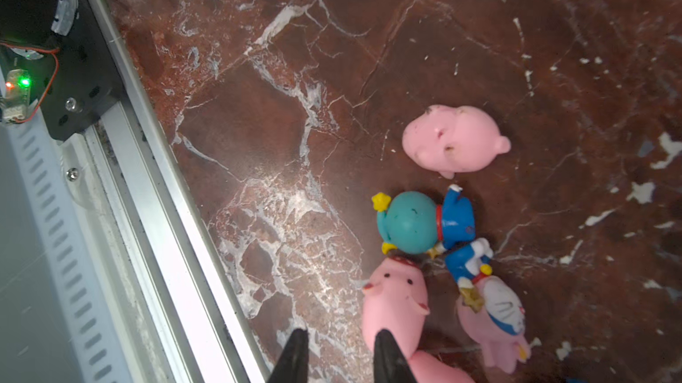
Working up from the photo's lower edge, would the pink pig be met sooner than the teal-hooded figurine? no
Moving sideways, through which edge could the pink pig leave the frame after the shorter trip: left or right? right
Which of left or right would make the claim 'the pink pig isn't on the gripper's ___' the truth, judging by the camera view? left
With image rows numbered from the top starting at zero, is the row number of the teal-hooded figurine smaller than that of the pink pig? no
